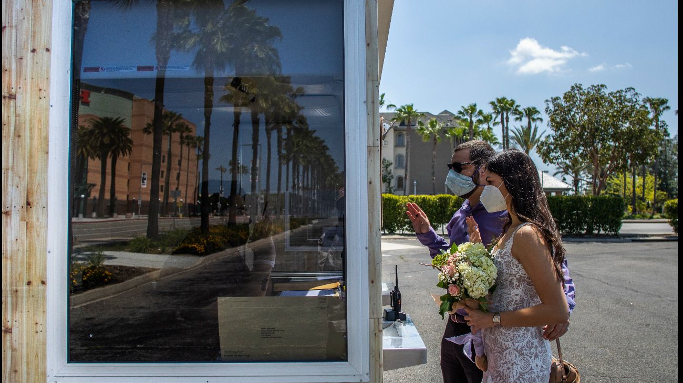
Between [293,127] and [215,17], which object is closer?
[215,17]

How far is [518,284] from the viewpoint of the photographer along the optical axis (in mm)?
2047

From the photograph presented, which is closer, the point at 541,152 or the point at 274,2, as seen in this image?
the point at 274,2

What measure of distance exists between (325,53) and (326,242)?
1.28m

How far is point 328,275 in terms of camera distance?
2711 millimetres

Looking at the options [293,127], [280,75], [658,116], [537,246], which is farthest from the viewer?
[658,116]

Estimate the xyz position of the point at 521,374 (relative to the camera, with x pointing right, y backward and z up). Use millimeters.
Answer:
(742, -2006, -755)

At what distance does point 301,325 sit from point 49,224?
1.12 m

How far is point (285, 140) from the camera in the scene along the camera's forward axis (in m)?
3.25

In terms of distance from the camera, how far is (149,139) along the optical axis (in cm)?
298

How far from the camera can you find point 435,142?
4734 cm

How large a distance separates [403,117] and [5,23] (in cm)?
4475

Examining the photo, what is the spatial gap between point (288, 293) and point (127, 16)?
4.90 feet

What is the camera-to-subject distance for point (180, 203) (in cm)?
330

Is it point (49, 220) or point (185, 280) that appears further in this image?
point (185, 280)

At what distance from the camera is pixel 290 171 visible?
3.38 metres

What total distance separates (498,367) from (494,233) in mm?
860

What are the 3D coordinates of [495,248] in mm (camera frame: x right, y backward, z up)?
(693, -2201, -259)

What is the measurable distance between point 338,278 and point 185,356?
76cm

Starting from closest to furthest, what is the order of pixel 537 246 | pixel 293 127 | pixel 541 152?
pixel 537 246
pixel 293 127
pixel 541 152

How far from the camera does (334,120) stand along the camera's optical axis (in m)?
2.32

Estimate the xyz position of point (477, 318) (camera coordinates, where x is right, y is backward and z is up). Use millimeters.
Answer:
(572, -2055, -534)

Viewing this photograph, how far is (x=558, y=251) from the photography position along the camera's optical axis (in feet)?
6.71
